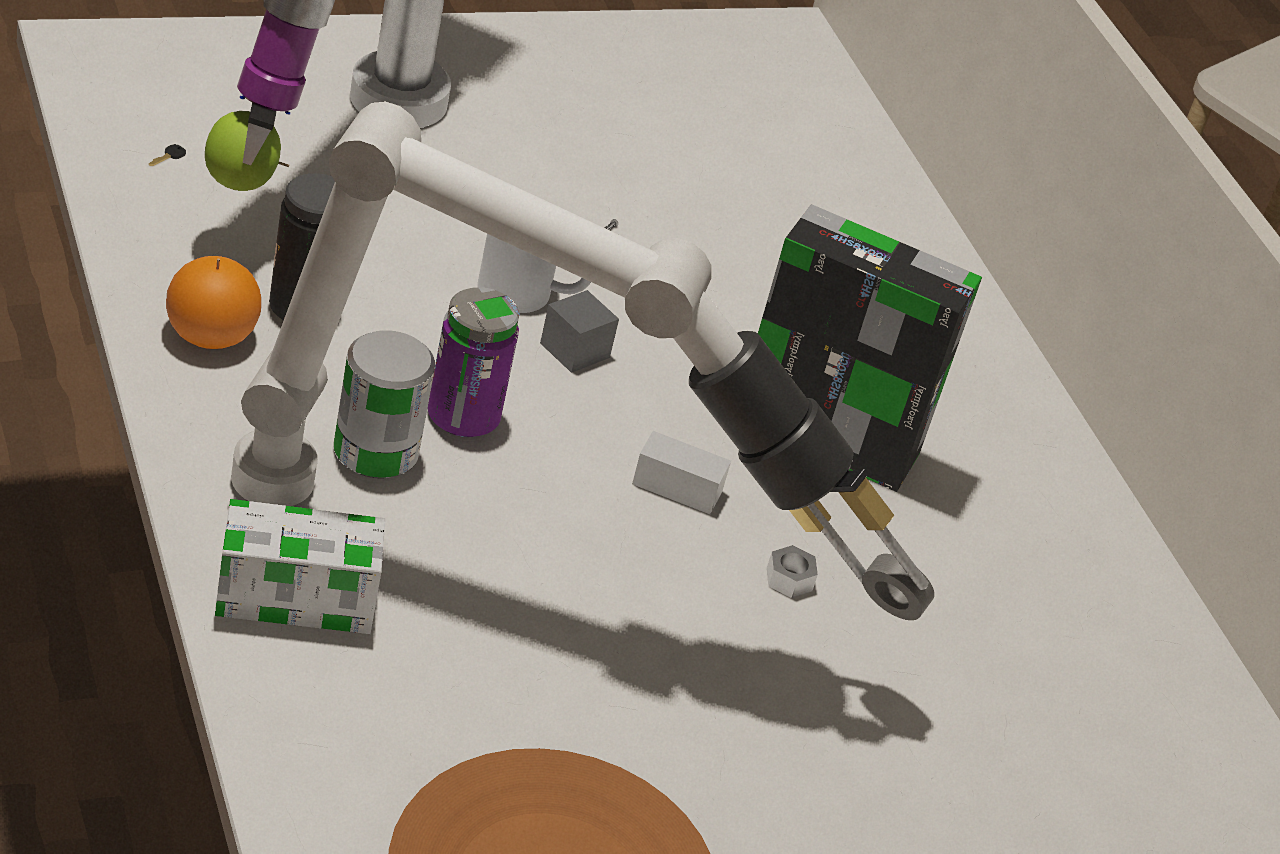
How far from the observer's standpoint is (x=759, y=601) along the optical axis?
2.16 meters

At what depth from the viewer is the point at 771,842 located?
6.448 feet

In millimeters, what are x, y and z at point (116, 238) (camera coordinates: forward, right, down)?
(2361, -483, -174)

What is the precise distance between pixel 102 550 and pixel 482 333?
1079 millimetres

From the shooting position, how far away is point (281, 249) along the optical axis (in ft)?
7.44

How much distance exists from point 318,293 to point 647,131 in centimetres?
74.3

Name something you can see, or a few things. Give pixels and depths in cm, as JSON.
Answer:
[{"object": "nut", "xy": [795, 564], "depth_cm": 219.4}, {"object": "block", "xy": [681, 472], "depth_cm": 221.6}]

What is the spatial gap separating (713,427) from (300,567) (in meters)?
0.48

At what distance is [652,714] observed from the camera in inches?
80.39

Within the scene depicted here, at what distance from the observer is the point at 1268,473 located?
7.105ft

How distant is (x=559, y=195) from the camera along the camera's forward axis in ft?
8.35

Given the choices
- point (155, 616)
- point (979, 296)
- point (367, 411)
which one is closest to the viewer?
point (367, 411)

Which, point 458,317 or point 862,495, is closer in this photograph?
point 862,495

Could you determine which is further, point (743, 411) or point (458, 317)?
point (458, 317)

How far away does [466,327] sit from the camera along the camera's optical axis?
2.17 m

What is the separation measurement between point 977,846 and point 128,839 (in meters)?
1.13

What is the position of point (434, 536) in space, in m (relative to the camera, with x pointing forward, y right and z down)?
(2.146, -0.173, 0.092)

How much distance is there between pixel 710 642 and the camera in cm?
211.5
